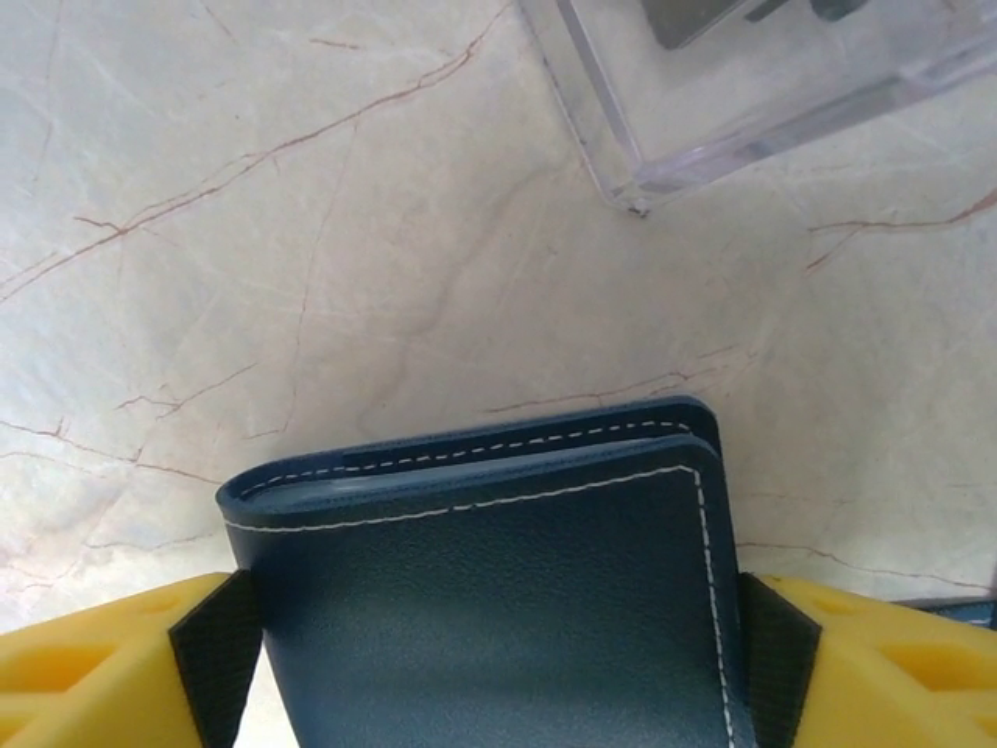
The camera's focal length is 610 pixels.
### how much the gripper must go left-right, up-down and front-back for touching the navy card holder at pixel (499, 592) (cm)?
Right by 0.1cm / up by 0.8cm / back by 0.5cm

